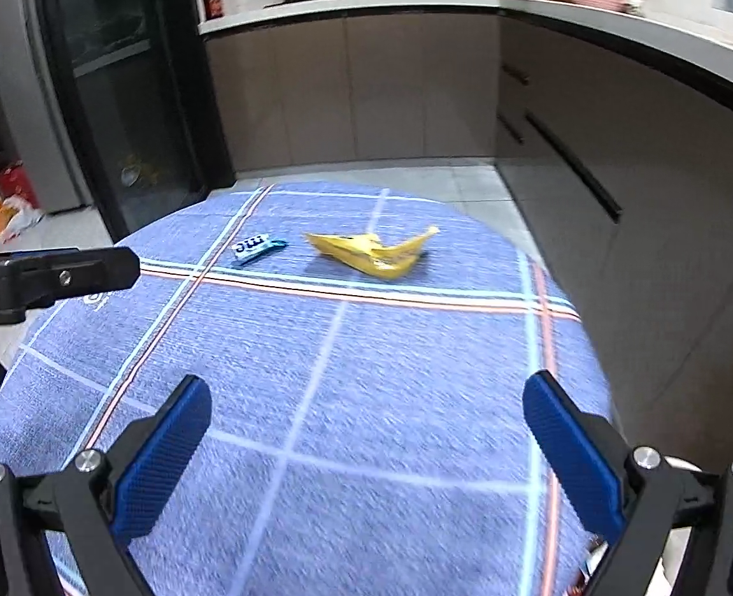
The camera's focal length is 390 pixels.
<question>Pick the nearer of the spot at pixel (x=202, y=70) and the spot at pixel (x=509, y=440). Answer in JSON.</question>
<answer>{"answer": "spot at pixel (x=509, y=440)"}</answer>
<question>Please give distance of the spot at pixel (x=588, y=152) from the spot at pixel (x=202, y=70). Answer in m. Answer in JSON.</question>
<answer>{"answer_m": 1.48}</answer>
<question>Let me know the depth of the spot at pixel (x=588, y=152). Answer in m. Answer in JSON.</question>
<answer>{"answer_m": 0.78}</answer>
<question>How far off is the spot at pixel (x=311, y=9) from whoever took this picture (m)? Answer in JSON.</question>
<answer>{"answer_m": 1.22}</answer>
